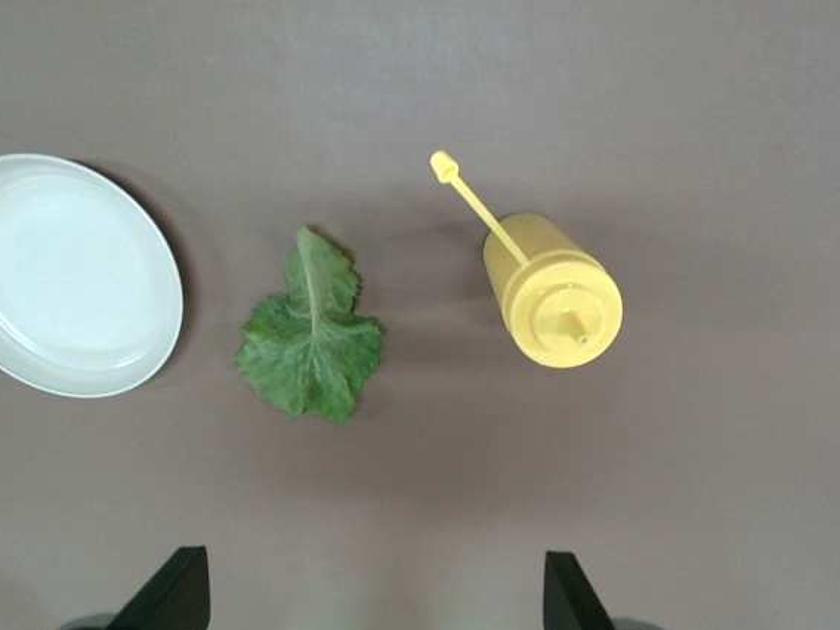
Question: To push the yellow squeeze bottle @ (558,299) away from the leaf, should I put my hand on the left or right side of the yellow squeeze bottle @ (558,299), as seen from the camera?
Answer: Left

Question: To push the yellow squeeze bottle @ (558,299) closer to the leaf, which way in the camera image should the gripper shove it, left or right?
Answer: Left

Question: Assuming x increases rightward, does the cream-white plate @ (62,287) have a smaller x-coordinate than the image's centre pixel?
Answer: Yes

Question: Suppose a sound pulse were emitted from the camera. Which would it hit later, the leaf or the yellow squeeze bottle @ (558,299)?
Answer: The leaf

